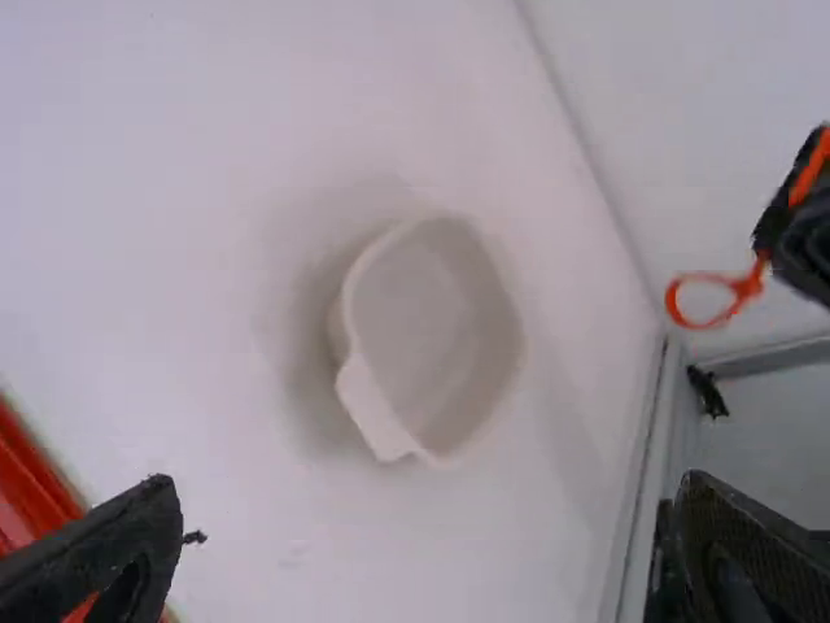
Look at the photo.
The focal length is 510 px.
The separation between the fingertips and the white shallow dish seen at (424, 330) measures 0.29 m.
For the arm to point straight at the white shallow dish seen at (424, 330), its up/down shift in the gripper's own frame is 0.10 m down.
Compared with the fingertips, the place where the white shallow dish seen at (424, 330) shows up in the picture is higher.
